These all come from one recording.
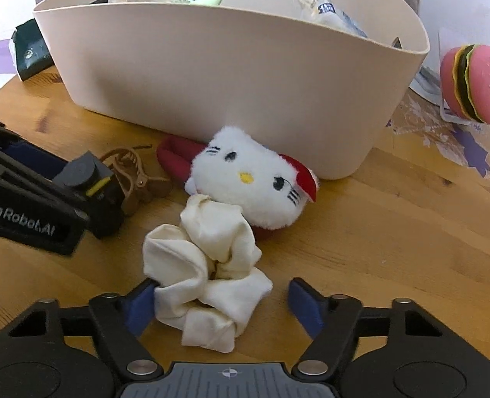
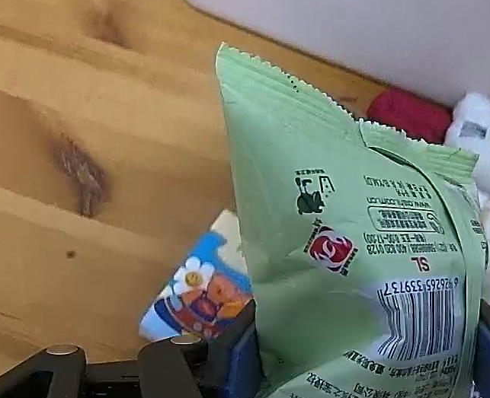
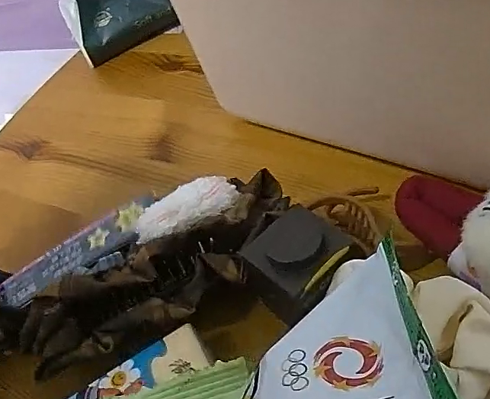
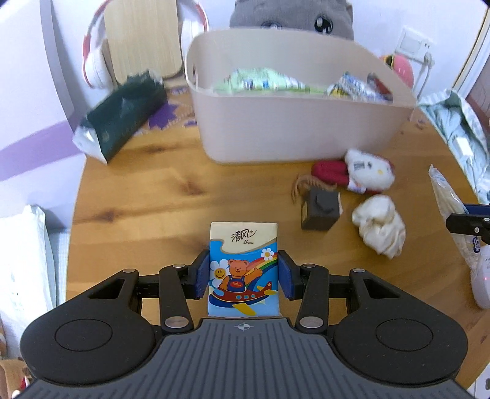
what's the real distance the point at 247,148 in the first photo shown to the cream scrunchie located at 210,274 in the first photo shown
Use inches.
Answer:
2.9
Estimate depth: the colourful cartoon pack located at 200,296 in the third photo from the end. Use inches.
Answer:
9.0
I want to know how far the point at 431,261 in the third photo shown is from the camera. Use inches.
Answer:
9.1
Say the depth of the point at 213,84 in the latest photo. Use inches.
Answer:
13.9
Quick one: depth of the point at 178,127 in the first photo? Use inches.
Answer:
8.0
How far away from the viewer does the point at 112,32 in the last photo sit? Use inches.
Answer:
10.6
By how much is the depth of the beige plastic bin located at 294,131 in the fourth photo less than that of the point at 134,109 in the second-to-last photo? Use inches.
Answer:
5.7
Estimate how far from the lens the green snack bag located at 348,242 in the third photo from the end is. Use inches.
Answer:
4.4
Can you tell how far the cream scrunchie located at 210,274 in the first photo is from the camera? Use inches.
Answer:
4.8
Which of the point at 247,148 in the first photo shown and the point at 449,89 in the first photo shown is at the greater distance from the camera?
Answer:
point at 449,89 in the first photo shown
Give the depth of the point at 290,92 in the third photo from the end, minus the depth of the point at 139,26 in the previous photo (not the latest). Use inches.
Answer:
-12.4
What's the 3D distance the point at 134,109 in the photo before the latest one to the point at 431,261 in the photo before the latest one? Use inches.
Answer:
9.0
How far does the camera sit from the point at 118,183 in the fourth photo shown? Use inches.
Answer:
10.7
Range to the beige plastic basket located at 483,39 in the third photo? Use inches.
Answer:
7.0
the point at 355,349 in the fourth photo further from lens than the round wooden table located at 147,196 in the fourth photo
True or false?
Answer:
false
